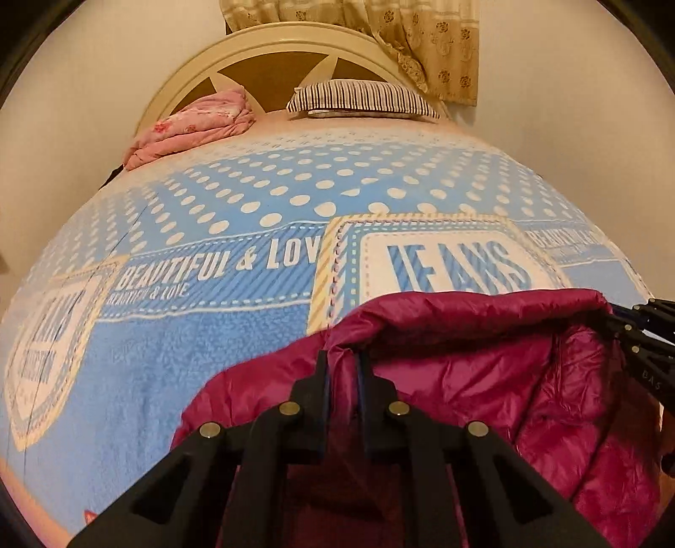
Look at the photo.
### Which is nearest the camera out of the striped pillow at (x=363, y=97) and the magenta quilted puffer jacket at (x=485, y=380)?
the magenta quilted puffer jacket

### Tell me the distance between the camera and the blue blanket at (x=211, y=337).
roughly 199 millimeters

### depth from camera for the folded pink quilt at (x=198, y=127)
roughly 726 millimeters

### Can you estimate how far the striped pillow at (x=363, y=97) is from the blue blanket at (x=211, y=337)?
roughly 1073 millimeters

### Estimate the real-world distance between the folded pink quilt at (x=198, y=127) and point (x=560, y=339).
roughly 1122 millimeters

